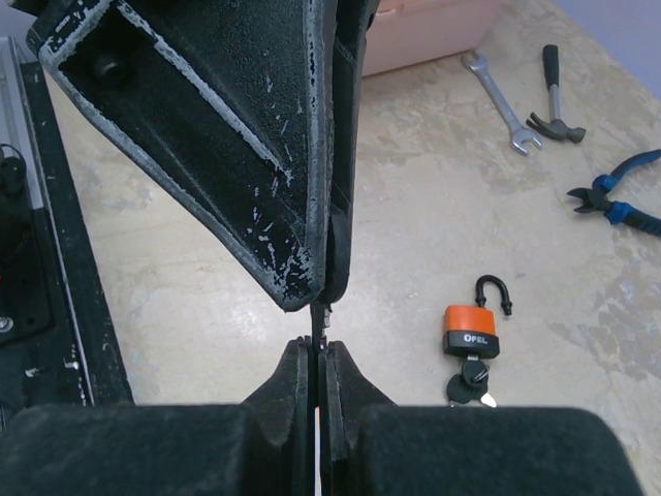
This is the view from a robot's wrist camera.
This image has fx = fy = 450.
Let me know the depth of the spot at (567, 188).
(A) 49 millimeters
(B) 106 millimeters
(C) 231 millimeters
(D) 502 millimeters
(D)

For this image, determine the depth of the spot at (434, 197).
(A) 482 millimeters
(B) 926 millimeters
(A)

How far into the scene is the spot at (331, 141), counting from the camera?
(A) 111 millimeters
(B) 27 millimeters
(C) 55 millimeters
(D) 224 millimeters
(A)

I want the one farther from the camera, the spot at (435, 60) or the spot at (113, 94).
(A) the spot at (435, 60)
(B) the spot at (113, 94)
(A)

